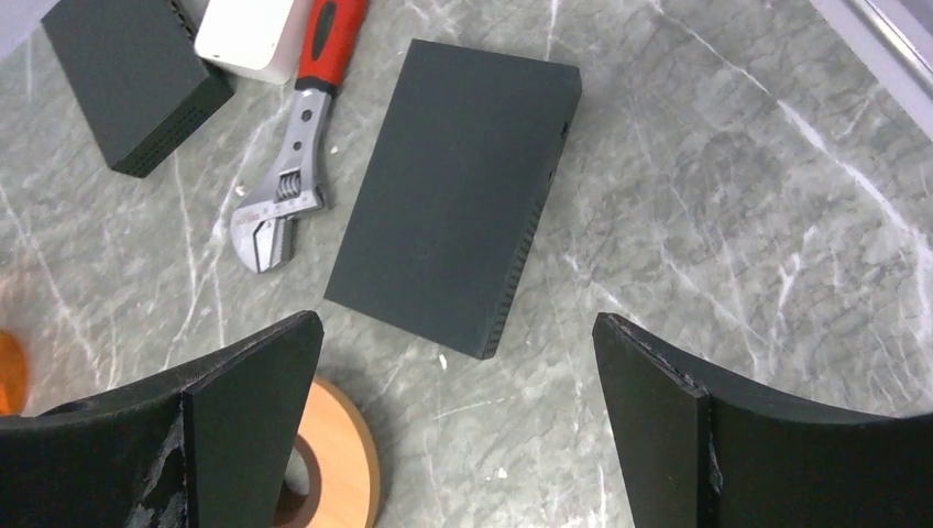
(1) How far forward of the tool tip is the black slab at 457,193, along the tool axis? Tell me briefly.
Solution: 111 millimetres from the fingertips.
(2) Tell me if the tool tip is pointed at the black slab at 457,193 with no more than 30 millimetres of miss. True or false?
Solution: False.
